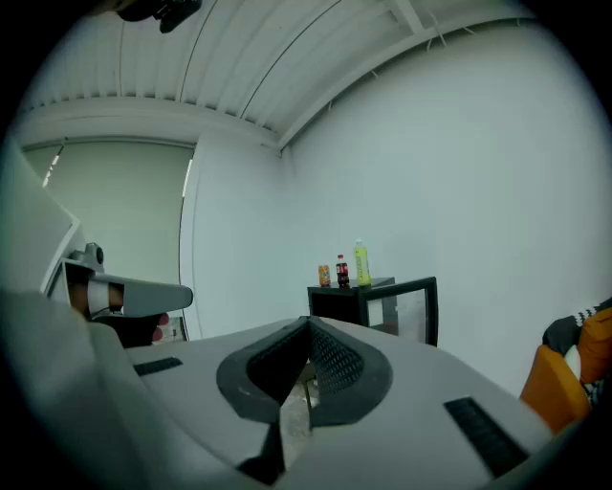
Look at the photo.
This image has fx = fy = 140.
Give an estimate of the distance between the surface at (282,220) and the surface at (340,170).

Roughly 2.6 ft in a straight line.

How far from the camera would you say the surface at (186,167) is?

Approximately 3.7 ft.

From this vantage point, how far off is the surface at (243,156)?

Its depth is about 4.5 ft.

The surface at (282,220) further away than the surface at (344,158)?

yes

